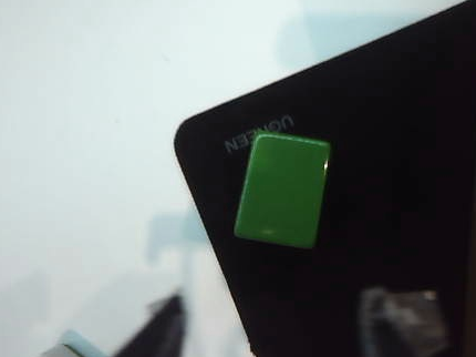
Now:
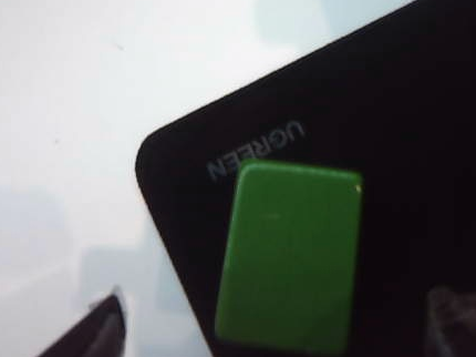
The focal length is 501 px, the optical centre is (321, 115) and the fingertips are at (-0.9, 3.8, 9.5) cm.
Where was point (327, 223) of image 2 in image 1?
[307, 171]
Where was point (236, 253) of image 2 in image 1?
[250, 185]
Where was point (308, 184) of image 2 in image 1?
[297, 147]
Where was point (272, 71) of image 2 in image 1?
[273, 81]
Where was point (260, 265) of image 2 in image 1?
[265, 193]
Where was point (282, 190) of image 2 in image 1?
[281, 149]
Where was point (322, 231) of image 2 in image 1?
[304, 175]
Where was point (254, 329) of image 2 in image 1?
[259, 230]
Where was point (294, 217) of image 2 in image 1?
[287, 166]
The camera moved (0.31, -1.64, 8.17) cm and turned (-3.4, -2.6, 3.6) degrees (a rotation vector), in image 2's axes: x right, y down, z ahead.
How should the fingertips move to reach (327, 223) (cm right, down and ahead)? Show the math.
Match in image 1: (307, 171)
Lens distortion: small
Without the rotation = (307, 171) rotated by (3.4, 2.6, -3.6) degrees = (332, 141)
Disparity in y = 141 - 223 = -82 px
Pixels from centre = 141 - 115 = 26 px
Depth = (focal length * move down - pixels from centre * move ahead) / disparity = (501 * (-1.64) - 26 * 8.17) / (-82) = (-821.64 - 212.42) / (-82) = -1034.06 / (-82) = 12.6 cm
Right of the camera = (x - centre x) * depth / focal length = (327 - 321) * 12.6 / 501 = 0.2 cm
Down from the camera = (y - centre y) * depth / focal length = (223 - 115) * 12.6 / 501 = 2.7 cm
From the fingertips = (right, down, depth) - fingertips = (0.2, 2.7, 12.6) - (-0.9, 3.8, 9.5) = (1.1, -1.1, 3.1) cm
Between the fingers? no
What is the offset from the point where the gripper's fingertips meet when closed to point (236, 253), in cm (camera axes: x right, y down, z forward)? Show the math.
Match in image 1: (250, 185)
Lens distortion: small
Without the rotation = (250, 185) rotated by (3.4, 2.6, -3.6) degrees = (277, 158)
Disparity in y = 158 - 253 = -95 px
Pixels from centre = 158 - 115 = 43 px
Depth = (focal length * move down - pixels from centre * move ahead) / disparity = (501 * (-1.64) - 43 * 8.17) / (-95) = (-821.64 - 351.31) / (-95) = -1172.95 / (-95) = 12.3 cm
Right of the camera = (x - centre x) * depth / focal length = (236 - 321) * 12.3 / 501 = -2.1 cm
Down from the camera = (y - centre y) * depth / focal length = (253 - 115) * 12.3 / 501 = 3.4 cm
From the fingertips = (right, down, depth) - fingertips = (-2.1, 3.4, 12.3) - (-0.9, 3.8, 9.5) = (-1.2, -0.4, 2.8) cm
Between the fingers? no
